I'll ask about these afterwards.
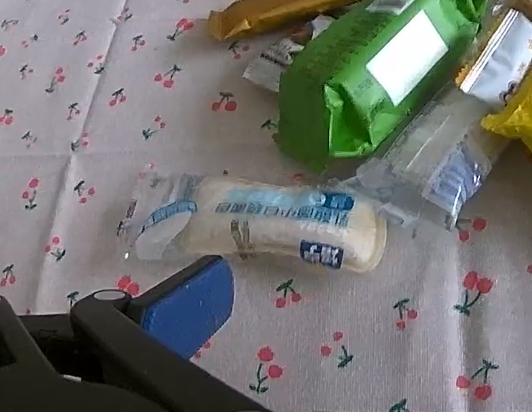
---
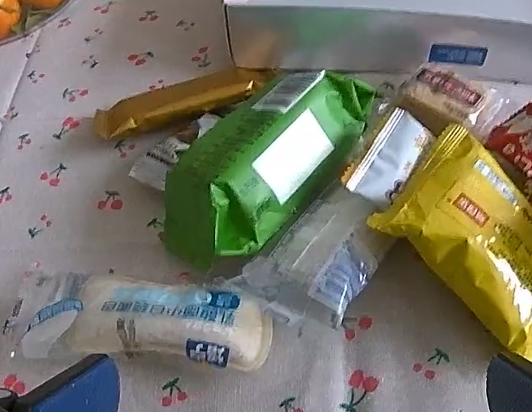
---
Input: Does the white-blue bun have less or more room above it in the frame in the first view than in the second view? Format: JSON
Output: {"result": "less"}
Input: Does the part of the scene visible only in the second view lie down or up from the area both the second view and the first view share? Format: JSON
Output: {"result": "up"}
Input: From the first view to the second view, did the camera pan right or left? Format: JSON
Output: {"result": "right"}
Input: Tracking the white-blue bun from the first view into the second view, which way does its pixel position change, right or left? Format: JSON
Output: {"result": "left"}
